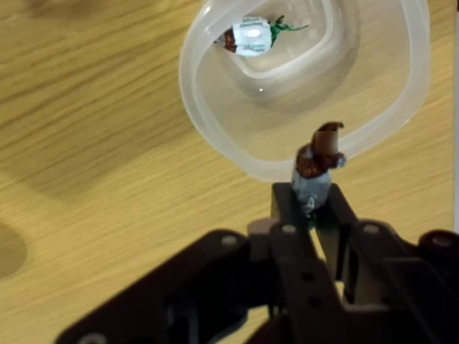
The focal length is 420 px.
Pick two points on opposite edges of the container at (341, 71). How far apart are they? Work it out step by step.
Real size ≈ 12.6 cm
Opposite edges: (179, 68), (429, 68)
Apparent size = 429 − 179 = 250 px
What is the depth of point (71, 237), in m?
0.35
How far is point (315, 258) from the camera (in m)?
0.11
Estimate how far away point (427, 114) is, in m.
0.34
